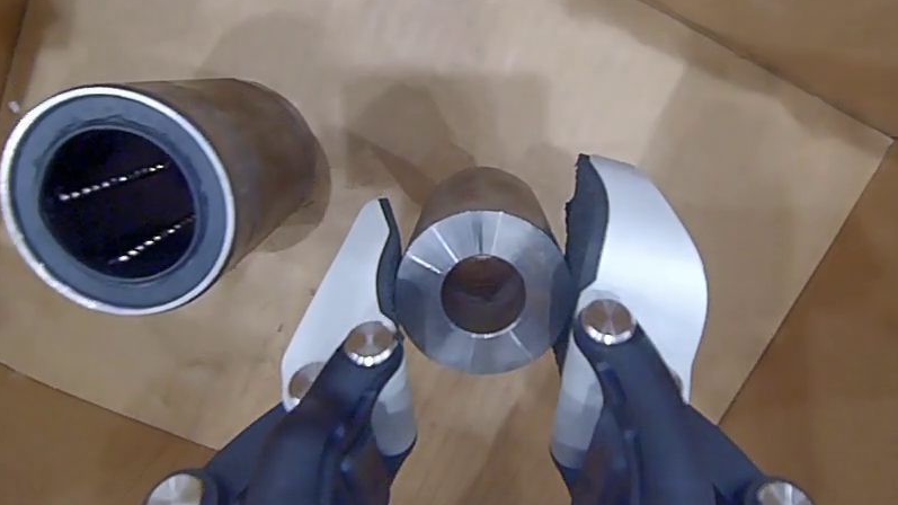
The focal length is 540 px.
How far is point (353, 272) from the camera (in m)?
0.102
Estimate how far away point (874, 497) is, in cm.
13.8
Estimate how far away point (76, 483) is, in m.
0.166
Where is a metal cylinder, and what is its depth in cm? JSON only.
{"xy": [138, 191], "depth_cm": 13.5}
